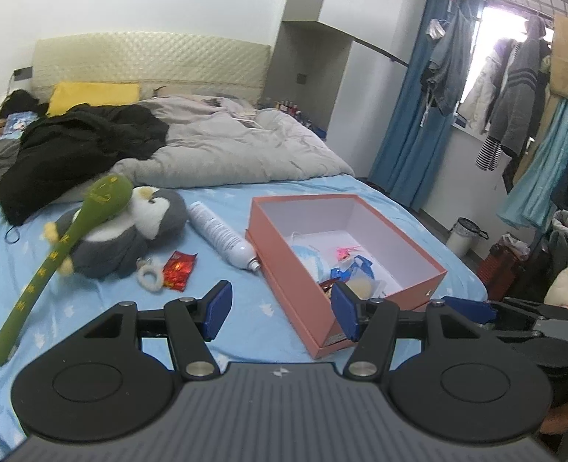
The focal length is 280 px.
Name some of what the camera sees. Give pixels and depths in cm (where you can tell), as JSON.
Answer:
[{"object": "white spray can", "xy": [224, 238], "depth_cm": 56.8}, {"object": "grey duvet", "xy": [239, 150], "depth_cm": 84.8}, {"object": "bin", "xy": [463, 235], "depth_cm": 184.3}, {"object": "white ring", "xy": [150, 275]}, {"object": "grey penguin plush", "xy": [143, 227], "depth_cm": 49.1}, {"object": "orange box", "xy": [283, 246], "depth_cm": 48.1}]

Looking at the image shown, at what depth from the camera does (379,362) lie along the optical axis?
0.063 metres

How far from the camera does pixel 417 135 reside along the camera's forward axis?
2.105 meters

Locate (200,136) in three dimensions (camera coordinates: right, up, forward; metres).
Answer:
(-0.314, 0.354, 0.961)

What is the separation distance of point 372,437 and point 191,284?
50.8 cm

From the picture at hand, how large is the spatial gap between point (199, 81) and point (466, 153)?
221.3 centimetres

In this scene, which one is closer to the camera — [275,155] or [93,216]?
[93,216]

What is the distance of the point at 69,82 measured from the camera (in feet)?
3.953

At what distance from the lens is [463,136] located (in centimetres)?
189.9

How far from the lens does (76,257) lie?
14.82 inches

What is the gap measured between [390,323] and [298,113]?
2243mm

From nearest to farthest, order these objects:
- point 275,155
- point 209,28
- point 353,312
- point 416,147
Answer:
point 353,312 → point 275,155 → point 209,28 → point 416,147

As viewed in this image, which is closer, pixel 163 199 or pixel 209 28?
pixel 163 199

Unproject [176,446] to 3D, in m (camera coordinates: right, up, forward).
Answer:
(-0.019, -0.039, 0.036)

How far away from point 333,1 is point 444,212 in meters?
1.965

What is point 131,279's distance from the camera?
0.462 m

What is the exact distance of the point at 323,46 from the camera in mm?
1874

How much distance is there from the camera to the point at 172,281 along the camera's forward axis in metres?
0.479
